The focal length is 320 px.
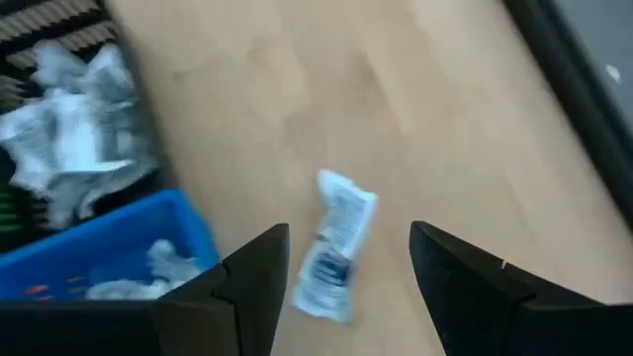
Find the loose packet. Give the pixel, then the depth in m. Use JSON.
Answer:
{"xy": [334, 246], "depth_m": 0.217}

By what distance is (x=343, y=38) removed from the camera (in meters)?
0.25

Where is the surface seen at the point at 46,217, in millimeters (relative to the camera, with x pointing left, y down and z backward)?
(182, 25, -215)

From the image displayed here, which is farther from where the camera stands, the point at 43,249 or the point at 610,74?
the point at 610,74

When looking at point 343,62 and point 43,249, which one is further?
point 343,62

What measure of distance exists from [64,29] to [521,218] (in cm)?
34.9

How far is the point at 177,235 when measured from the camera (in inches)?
8.72

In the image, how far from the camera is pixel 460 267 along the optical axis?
2.95 inches

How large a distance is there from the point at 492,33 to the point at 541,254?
0.547 feet

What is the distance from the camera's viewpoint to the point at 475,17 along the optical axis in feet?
0.81

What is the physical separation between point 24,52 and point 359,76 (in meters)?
0.25

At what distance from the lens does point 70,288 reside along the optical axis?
0.20 m

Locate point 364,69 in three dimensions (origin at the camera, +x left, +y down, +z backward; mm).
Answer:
(-36, -83, -242)

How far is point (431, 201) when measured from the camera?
0.23 m

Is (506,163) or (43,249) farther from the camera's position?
(506,163)

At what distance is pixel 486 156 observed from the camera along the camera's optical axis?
0.23m

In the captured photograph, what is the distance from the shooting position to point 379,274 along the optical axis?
0.716 ft

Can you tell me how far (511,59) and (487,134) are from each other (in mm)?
63

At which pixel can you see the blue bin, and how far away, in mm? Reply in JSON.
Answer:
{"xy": [109, 251], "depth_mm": 207}
